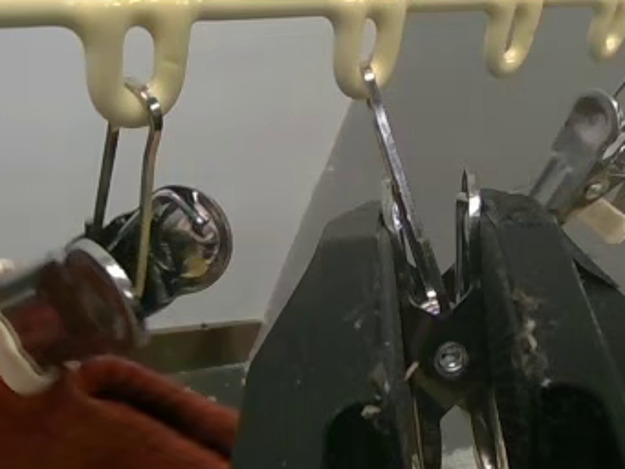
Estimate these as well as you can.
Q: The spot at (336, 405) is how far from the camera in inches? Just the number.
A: 2.7
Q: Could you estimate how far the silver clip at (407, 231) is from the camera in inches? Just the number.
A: 3.7
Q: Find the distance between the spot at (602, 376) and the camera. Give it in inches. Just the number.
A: 2.6
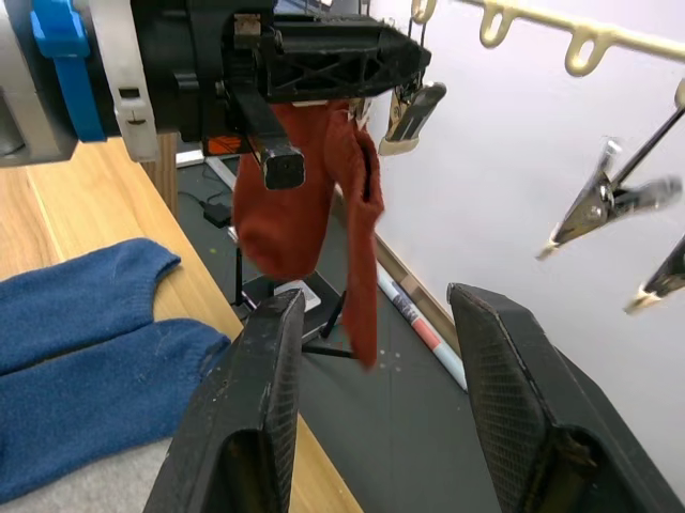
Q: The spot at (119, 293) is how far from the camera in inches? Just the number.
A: 13.0
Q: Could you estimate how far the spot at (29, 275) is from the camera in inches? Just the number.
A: 12.9
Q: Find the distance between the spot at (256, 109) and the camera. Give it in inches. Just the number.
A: 5.4
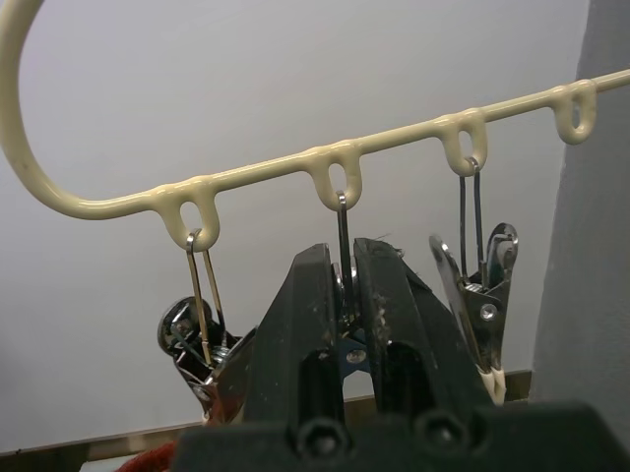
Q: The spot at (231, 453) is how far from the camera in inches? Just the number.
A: 1.9
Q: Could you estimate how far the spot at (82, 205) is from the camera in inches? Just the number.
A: 4.5
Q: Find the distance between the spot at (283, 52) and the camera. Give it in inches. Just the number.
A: 27.9
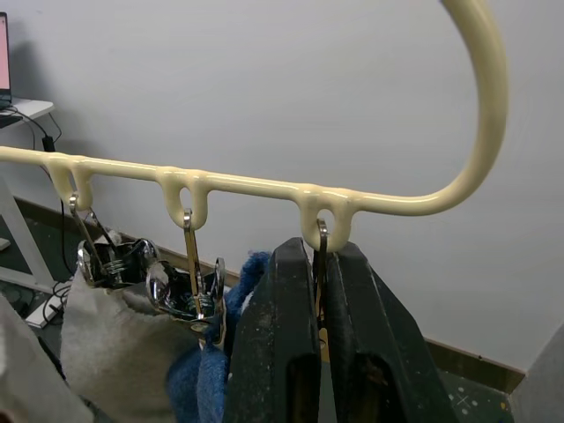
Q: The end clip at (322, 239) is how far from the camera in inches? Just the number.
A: 3.4
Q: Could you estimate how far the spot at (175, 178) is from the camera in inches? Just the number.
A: 3.7
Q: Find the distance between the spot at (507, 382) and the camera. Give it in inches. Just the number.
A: 35.8
